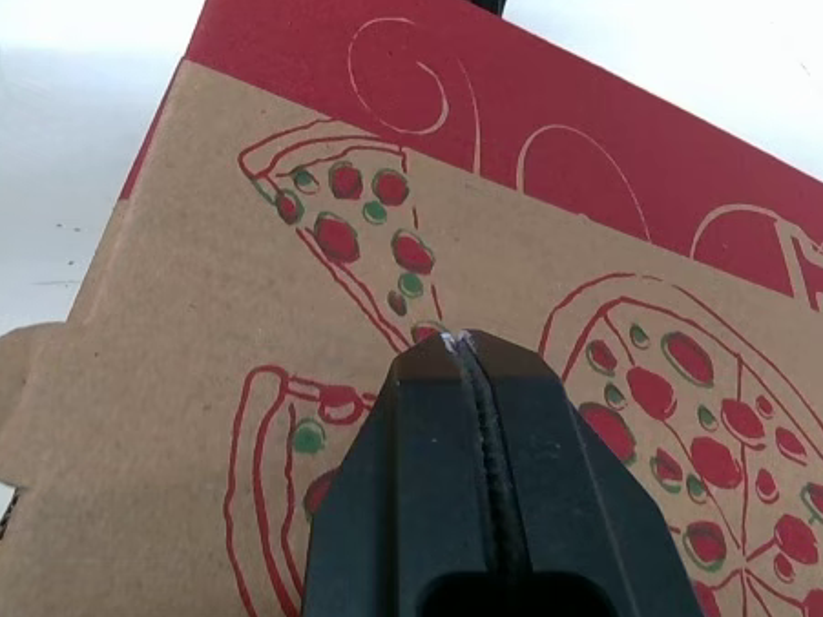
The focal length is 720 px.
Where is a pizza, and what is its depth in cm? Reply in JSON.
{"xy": [334, 183], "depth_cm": 11.6}
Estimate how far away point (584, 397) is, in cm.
11.7
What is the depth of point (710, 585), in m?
0.108
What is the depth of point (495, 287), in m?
0.120
